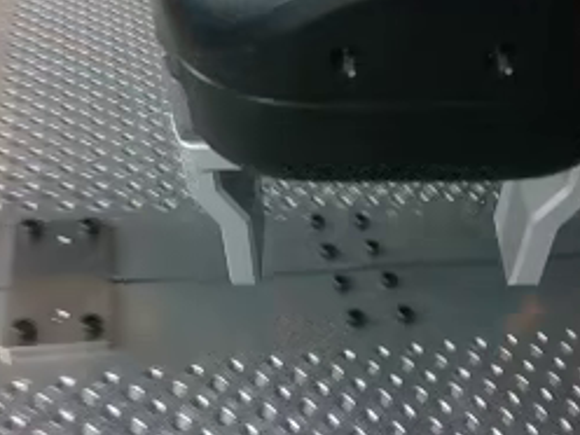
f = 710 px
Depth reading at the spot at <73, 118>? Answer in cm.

52.3

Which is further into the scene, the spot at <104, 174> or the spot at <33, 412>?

spot at <104, 174>

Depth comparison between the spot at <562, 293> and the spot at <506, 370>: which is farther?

spot at <562, 293>

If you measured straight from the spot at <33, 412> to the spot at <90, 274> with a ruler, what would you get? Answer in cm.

8.9

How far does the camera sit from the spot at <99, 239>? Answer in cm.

41.6

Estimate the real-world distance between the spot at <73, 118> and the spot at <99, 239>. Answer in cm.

14.3

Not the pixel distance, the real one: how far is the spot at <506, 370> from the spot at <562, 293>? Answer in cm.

8.9

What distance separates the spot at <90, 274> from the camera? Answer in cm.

39.1

